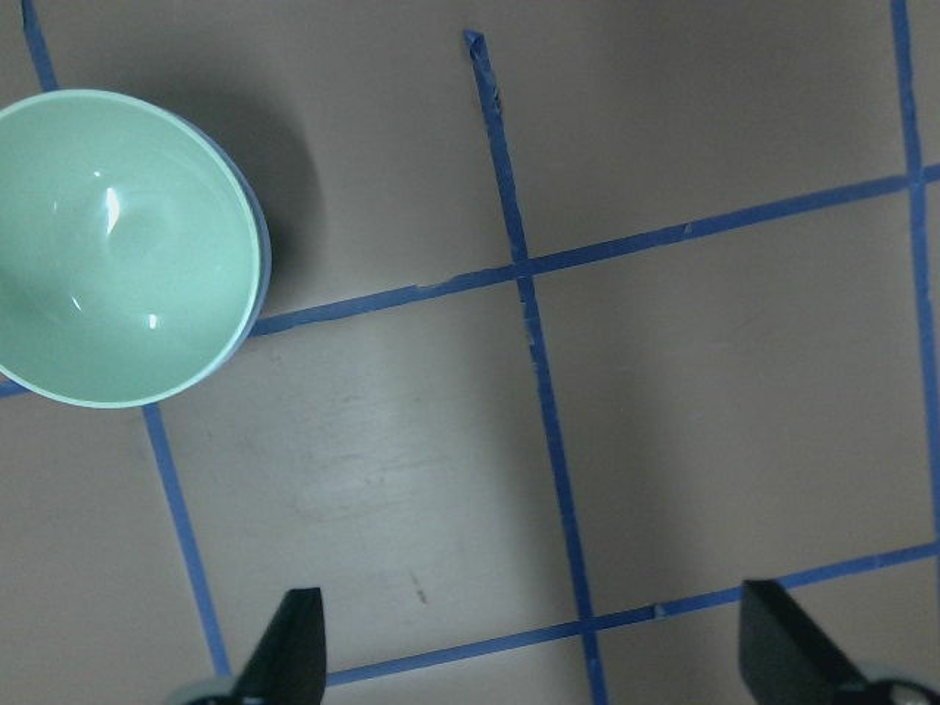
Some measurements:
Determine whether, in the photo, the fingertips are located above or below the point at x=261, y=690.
The fingertips appear above the point at x=261, y=690 in the photo.
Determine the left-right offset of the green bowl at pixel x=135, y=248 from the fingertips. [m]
0.207 m to the left to line up with the green bowl at pixel x=135, y=248.
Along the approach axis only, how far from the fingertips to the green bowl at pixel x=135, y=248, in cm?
Around 23.8 cm to go.
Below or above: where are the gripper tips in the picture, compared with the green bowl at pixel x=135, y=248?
In the picture, the gripper tips are below the green bowl at pixel x=135, y=248.
